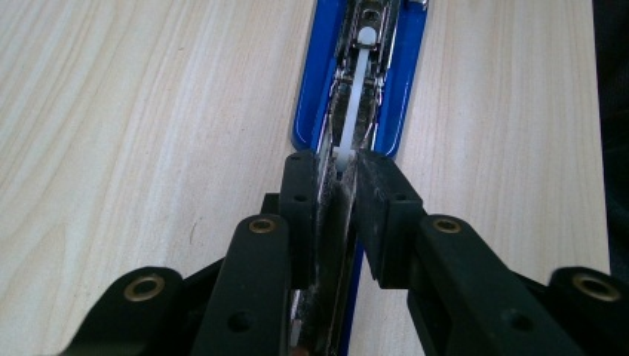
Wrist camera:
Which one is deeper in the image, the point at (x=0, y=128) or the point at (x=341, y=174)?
the point at (x=0, y=128)

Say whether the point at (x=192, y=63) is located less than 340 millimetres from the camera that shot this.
yes

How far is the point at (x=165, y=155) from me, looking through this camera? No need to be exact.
approx. 152 millimetres

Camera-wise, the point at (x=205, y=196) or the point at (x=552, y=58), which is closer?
the point at (x=205, y=196)

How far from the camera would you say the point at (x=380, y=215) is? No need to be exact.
approx. 78 millimetres

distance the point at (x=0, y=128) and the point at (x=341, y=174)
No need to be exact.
approx. 171 millimetres

